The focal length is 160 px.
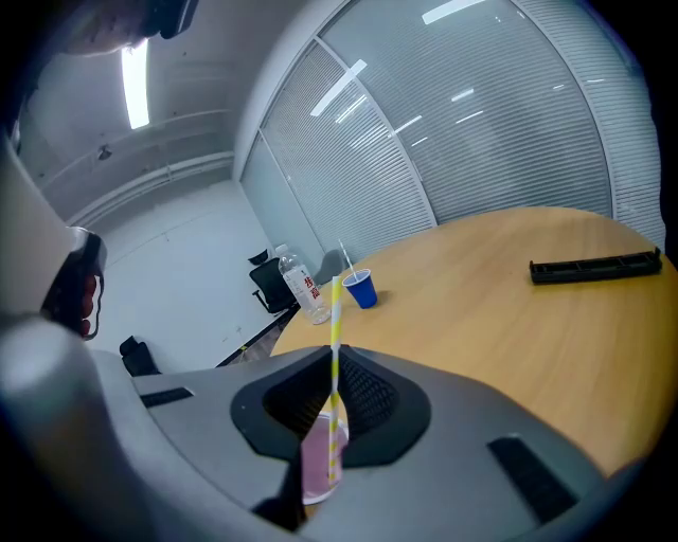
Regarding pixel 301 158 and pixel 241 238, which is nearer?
pixel 301 158

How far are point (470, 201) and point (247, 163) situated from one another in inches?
99.92

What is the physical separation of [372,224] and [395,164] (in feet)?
1.506

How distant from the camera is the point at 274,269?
2.375 m

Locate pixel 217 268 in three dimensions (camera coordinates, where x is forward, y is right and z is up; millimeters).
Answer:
(2063, -1811, 4)

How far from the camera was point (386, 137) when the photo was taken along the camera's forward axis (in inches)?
30.70

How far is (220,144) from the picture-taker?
189.1cm

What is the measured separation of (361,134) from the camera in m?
0.857

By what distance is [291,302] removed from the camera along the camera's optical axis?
6.712ft

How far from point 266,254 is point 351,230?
1.737 metres

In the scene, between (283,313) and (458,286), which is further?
(283,313)

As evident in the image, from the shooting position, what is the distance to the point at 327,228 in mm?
1495

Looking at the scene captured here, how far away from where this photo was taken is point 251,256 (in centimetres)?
236.8

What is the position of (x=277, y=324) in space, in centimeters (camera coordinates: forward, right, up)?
(248.7, -102.8, -93.2)

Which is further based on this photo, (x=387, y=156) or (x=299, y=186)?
(x=299, y=186)

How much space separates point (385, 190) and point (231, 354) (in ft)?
9.500

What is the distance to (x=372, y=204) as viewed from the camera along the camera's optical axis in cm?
109.3
